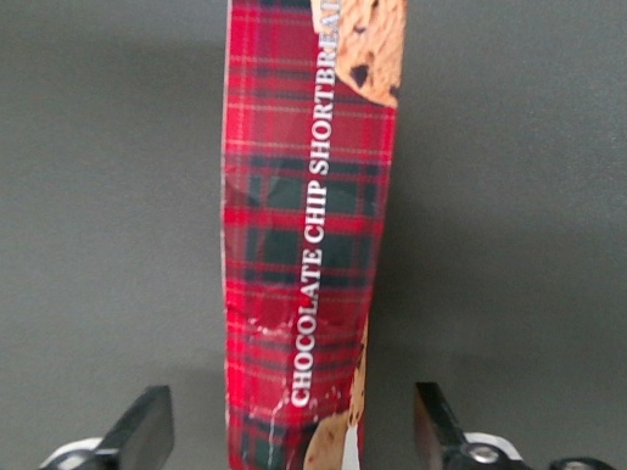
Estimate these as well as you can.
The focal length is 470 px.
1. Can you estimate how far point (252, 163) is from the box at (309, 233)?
21 mm
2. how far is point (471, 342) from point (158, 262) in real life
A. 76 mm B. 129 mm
B
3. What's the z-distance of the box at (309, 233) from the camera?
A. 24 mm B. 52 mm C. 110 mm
C
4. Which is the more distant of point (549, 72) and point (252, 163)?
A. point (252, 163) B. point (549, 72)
B
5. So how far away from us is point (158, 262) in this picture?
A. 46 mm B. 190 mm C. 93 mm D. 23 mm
B
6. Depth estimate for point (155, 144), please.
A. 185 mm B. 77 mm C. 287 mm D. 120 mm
A
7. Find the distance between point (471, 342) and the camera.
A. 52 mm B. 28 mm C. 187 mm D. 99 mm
C
